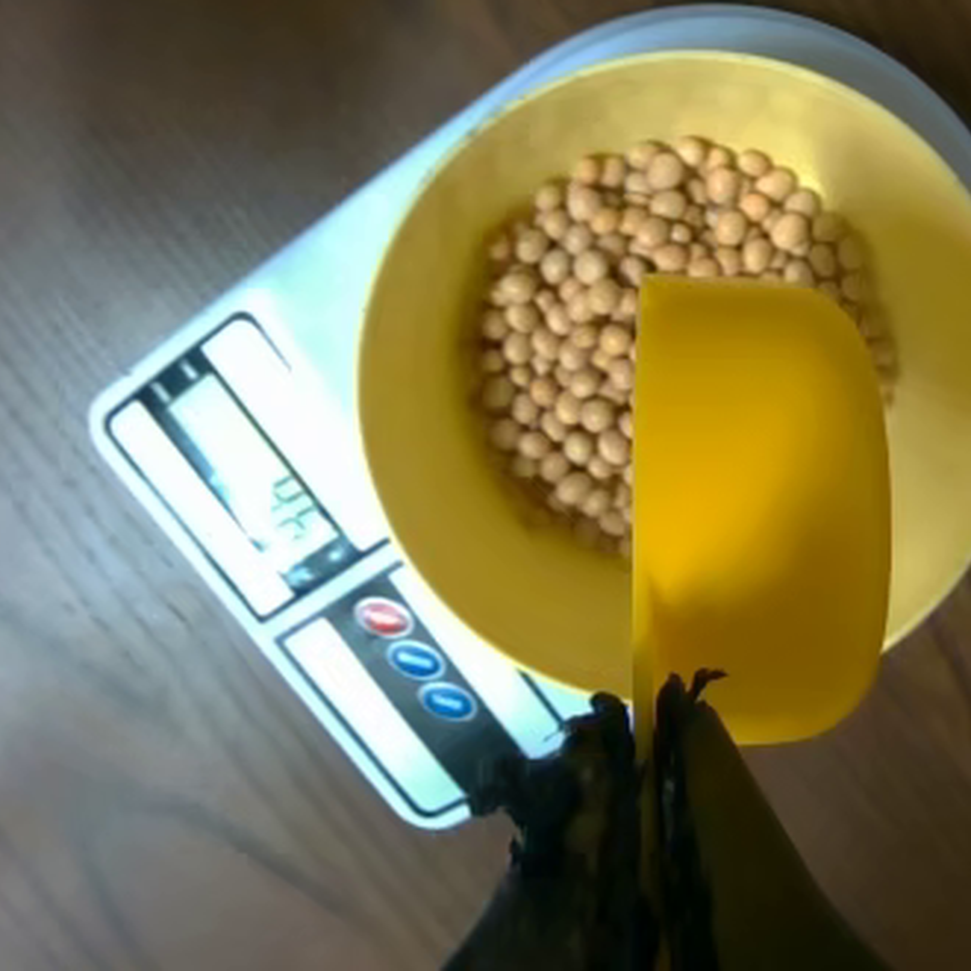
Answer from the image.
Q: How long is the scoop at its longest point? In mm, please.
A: 61 millimeters
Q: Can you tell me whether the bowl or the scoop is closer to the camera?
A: the scoop
